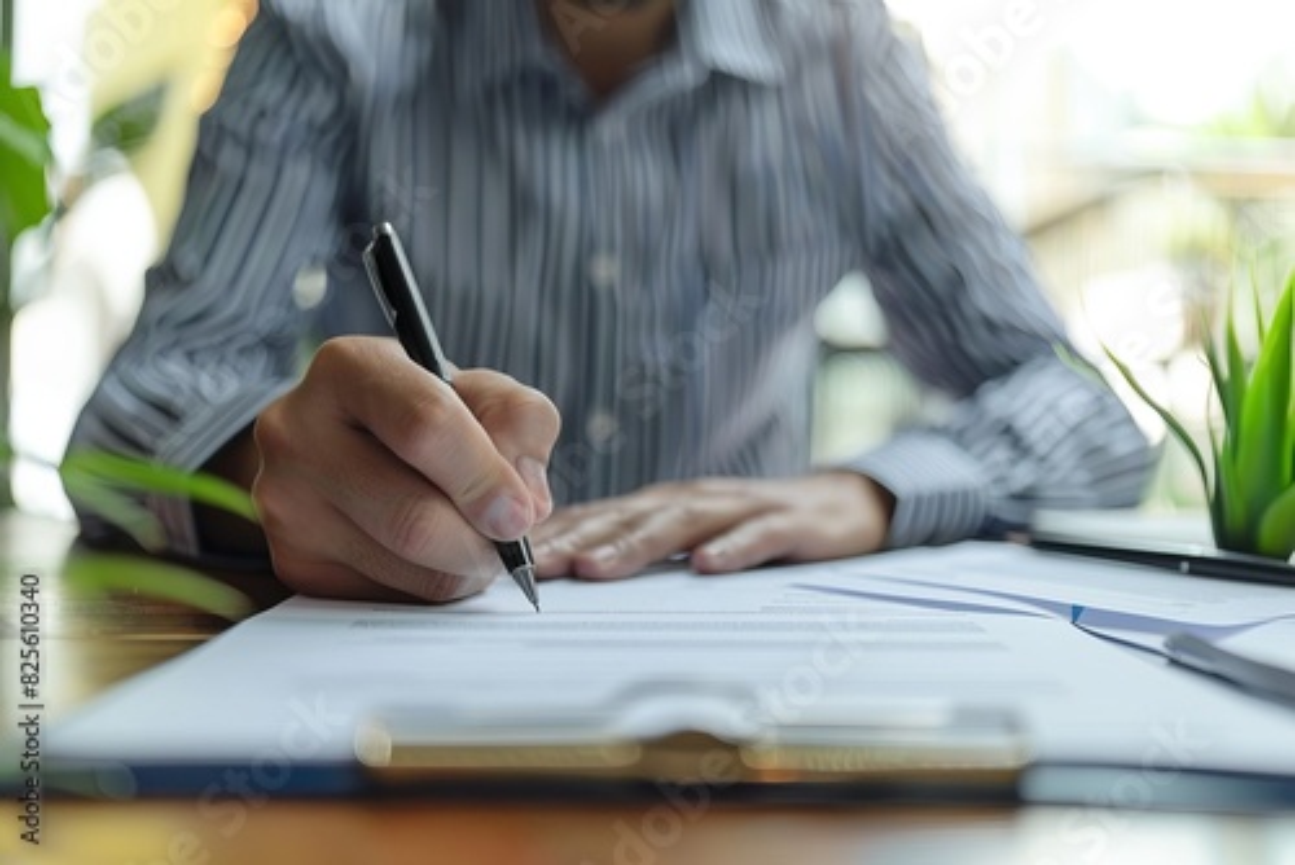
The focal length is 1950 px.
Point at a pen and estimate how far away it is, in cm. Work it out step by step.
Location: (428, 353)
Edge pixels: (376, 229), (537, 612)
Size in pixels = sqrt((537 - 376)^2 + (612 - 229)^2) = 415 px
Actual size ≈ 13.0 cm
Distance = focal length * actual size / size in pixels = 1950 * 13.0 / 415 = 61.1 cm
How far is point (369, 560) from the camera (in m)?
0.607
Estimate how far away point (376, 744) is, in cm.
44.0
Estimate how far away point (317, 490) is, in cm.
61.9
